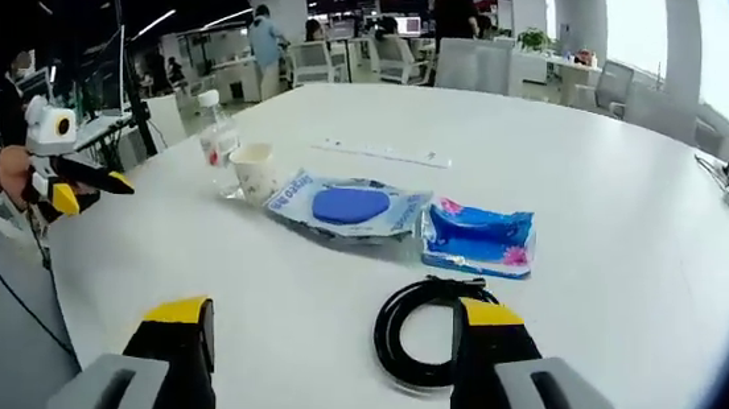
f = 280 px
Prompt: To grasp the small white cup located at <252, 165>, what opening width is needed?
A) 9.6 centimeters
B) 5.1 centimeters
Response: B

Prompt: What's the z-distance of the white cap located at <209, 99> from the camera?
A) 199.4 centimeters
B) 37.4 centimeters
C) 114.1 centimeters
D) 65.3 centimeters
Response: B

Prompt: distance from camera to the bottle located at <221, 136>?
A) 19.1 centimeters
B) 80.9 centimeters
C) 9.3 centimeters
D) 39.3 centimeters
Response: D

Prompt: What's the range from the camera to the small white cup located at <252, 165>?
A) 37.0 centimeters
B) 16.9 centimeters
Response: A

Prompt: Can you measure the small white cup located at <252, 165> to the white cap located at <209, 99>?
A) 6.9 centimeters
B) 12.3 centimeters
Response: B

